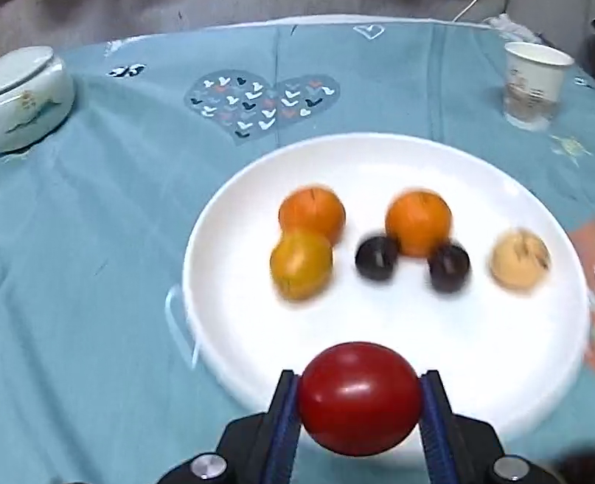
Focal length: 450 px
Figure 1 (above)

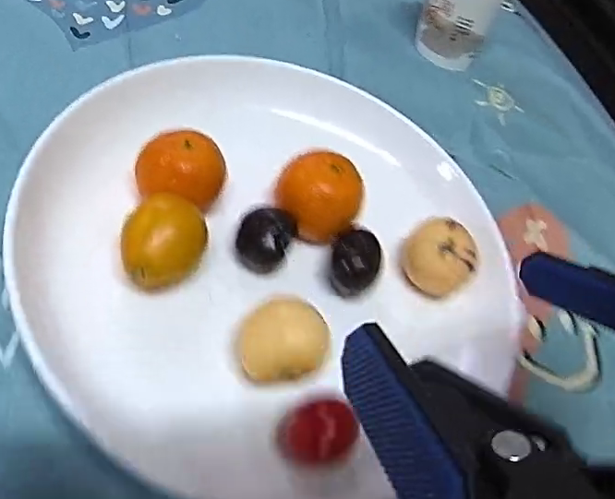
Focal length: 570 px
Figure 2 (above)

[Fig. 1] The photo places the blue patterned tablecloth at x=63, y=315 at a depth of 284 millimeters.
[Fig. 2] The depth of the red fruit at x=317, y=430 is 210 millimeters.
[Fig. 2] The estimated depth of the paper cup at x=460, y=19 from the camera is 417 millimeters.
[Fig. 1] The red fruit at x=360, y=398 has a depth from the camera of 104 millimeters.
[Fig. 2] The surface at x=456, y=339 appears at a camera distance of 292 millimeters.
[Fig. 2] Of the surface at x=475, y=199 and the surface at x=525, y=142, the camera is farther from the surface at x=525, y=142.
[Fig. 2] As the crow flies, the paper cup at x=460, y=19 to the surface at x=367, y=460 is 335 millimeters.
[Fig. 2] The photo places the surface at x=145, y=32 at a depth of 366 millimeters.
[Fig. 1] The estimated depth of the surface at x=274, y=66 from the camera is 509 millimeters.
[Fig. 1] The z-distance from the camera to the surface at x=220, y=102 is 470 millimeters.
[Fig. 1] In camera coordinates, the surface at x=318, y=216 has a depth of 292 millimeters.
